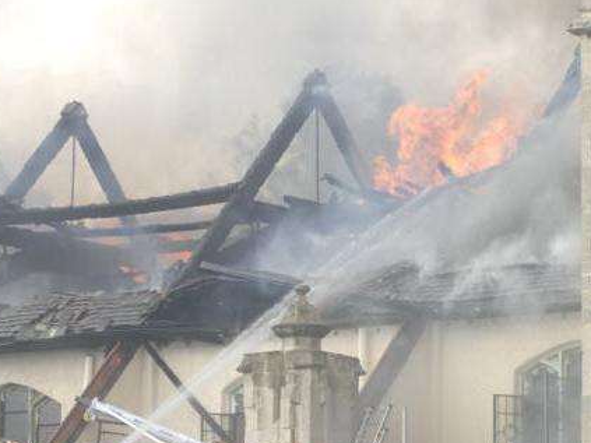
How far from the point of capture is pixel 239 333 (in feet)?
216

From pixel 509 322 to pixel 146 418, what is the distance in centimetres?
792

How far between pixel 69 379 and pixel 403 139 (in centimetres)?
909

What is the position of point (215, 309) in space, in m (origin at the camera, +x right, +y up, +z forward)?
(-1.38, -1.52, 66.63)

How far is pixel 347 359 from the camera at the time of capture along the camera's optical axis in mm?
57440

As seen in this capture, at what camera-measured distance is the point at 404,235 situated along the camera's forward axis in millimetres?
65737

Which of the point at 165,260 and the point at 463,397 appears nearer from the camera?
the point at 463,397

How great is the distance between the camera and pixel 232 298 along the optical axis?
6657 centimetres

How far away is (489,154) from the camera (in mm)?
69866

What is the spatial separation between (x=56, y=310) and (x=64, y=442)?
420 centimetres

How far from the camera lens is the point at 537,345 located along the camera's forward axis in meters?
61.0

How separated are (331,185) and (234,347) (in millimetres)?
8849

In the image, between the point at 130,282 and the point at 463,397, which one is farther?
the point at 130,282

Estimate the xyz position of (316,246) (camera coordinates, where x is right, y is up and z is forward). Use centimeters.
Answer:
(38, -45, 6944)

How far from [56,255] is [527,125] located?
419 inches

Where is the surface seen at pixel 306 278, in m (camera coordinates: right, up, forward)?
(0.19, -0.97, 65.43)

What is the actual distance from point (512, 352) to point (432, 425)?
1.75 metres

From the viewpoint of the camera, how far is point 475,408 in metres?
61.7

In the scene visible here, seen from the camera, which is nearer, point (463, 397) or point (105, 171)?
point (463, 397)

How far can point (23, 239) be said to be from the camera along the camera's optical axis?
244 feet

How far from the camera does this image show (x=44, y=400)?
224 feet
